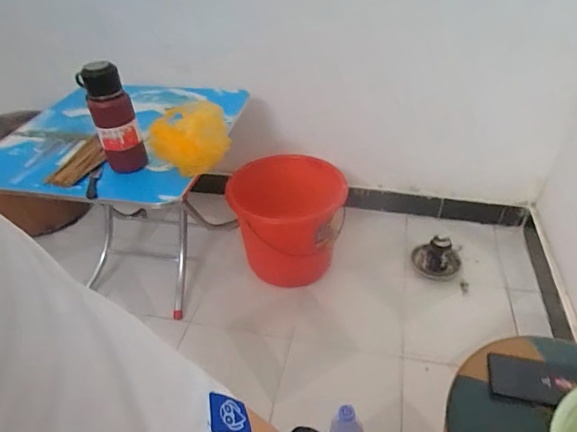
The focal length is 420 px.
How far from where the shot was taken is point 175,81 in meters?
1.398

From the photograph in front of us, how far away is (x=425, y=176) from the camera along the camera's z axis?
148.9cm

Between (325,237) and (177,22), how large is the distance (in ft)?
2.286

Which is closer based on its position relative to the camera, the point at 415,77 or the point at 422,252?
the point at 415,77

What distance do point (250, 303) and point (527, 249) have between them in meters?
0.931

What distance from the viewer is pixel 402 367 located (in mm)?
1081

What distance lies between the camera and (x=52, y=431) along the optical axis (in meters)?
0.172

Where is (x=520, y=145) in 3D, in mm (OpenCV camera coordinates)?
(747, -226, 1359)

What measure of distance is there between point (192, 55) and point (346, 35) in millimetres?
463

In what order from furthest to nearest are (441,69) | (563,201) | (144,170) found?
(563,201) > (441,69) > (144,170)

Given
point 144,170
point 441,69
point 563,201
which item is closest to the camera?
point 144,170

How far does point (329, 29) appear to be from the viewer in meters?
1.026

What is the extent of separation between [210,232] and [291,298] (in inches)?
16.04

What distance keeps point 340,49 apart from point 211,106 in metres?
0.383

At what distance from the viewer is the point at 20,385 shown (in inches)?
6.60

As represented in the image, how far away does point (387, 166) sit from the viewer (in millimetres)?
1490

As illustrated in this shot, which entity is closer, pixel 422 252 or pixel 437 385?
pixel 437 385

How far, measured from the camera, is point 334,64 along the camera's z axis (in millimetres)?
1153

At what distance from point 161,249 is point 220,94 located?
591 mm

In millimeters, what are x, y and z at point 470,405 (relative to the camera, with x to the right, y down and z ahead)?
(275, 288, 641)

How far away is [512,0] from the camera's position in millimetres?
1029

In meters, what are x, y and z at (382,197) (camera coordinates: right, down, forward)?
(0.354, -0.069, 1.598)
